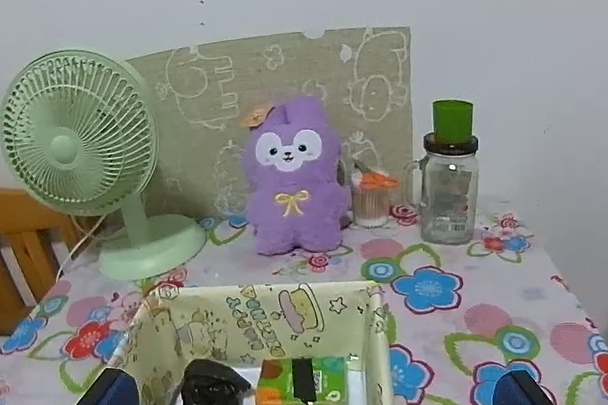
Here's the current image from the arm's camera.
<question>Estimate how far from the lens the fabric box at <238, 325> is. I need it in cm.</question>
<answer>35.7 cm</answer>
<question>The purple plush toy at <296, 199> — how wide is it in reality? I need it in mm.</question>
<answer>120 mm</answer>
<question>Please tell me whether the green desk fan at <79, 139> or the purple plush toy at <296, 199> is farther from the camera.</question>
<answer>the purple plush toy</answer>
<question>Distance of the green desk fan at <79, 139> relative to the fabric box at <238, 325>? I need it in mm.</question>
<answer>278 mm</answer>
